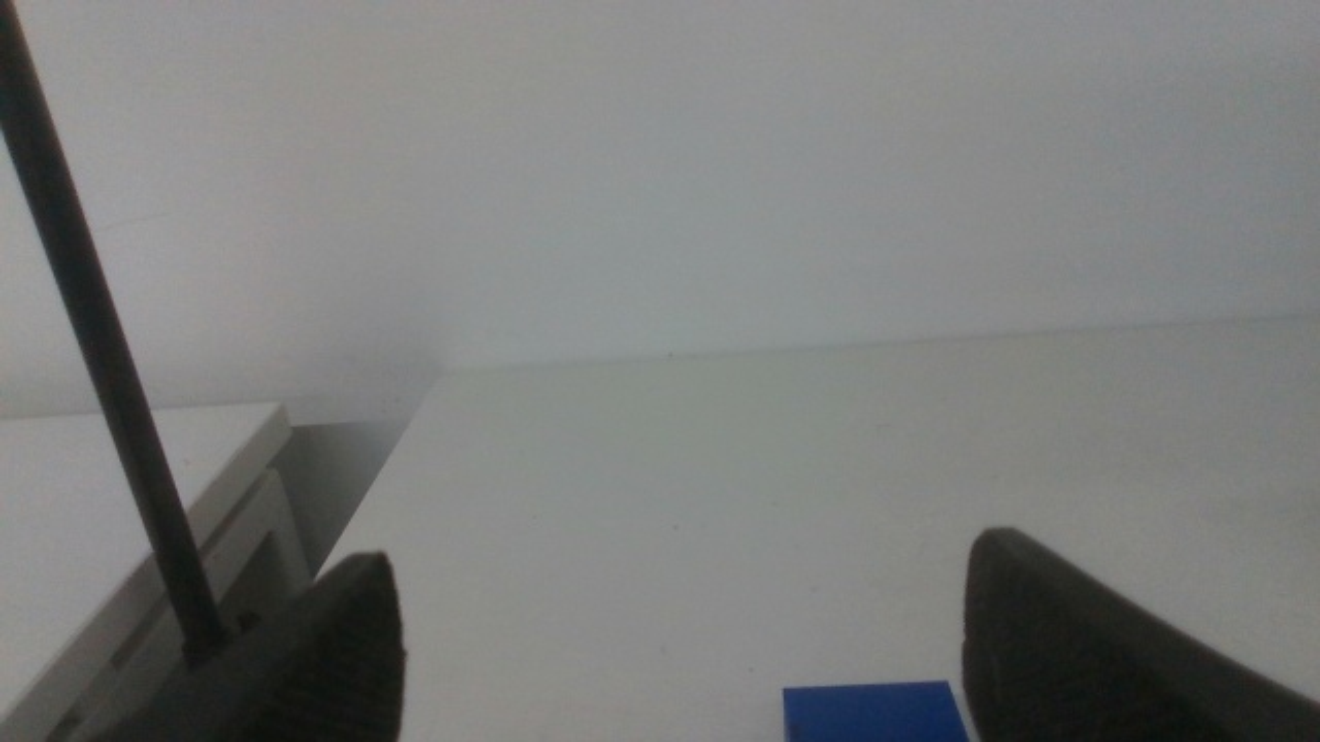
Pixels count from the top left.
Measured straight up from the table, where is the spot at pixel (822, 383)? It's 0.00m up.
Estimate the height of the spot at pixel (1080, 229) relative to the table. Its height is 0.07m.
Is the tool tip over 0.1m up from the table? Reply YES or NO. YES
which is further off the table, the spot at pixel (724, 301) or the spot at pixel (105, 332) It's the spot at pixel (105, 332).
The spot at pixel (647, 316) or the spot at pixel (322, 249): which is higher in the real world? It's the spot at pixel (322, 249).
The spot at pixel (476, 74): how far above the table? It's 0.20m up.
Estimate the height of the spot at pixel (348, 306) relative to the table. It's 0.06m up.
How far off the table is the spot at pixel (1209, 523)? It's 0.00m up.
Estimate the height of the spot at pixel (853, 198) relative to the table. Its height is 0.10m.
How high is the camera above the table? It's 0.26m up.
